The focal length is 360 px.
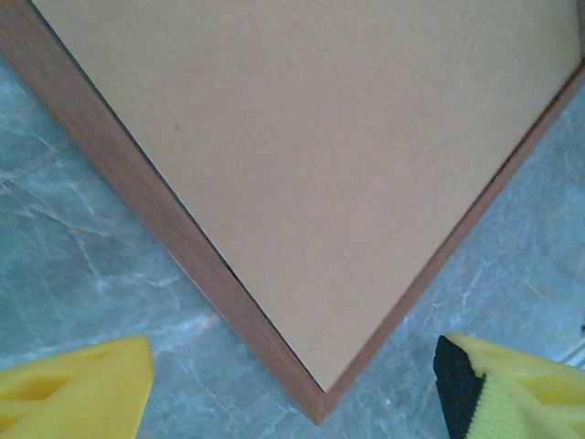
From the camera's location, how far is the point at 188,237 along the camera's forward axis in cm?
16.0

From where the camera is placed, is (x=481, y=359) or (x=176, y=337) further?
(x=176, y=337)

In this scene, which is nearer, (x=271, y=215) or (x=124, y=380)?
(x=124, y=380)

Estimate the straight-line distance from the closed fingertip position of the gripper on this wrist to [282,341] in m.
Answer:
0.112

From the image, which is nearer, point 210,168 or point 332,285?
point 210,168

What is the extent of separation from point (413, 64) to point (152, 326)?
0.215m

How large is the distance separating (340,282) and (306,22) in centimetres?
14.4

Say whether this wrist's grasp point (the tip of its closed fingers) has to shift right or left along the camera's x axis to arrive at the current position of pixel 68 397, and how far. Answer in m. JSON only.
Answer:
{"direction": "left", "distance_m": 0.040}

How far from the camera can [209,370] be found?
0.585ft

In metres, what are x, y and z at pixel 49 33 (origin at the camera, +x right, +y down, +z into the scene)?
(-0.082, -0.064, 0.122)

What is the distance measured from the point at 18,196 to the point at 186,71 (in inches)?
3.09

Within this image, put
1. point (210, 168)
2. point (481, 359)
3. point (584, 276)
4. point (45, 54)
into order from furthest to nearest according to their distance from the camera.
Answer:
point (584, 276) > point (210, 168) > point (45, 54) > point (481, 359)

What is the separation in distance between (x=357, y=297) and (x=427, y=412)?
0.157m

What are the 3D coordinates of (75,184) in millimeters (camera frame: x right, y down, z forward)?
(-79, -13, 133)

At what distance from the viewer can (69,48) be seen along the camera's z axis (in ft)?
0.410

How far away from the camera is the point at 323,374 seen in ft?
0.732

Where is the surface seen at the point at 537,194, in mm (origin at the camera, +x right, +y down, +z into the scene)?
(259, -27, 370)

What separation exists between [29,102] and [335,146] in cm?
13.9

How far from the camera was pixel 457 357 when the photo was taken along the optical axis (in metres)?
0.080

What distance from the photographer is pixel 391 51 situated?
216 millimetres

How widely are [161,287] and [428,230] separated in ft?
0.632

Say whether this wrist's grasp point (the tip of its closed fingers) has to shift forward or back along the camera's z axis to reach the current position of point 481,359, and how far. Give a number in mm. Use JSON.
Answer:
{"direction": "back", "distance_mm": 20}

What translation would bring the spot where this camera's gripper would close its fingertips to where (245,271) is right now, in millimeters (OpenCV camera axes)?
(-22, -9, 86)

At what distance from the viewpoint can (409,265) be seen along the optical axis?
0.844ft

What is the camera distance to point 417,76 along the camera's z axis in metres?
0.232

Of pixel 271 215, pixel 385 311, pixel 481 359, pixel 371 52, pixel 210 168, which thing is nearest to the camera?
pixel 481 359

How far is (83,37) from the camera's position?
127mm
